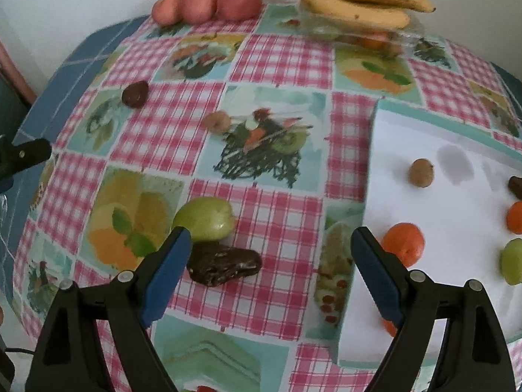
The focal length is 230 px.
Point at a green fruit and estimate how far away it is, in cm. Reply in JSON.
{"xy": [204, 219], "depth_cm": 15.6}
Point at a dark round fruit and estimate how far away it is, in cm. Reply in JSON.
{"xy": [135, 93], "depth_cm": 23.9}
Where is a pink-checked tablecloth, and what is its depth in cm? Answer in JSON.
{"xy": [282, 61], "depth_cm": 26.6}
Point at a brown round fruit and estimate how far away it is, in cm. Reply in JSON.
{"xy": [421, 173], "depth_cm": 16.8}
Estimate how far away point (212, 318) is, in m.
0.151
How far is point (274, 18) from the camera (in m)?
0.335
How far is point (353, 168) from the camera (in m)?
0.202
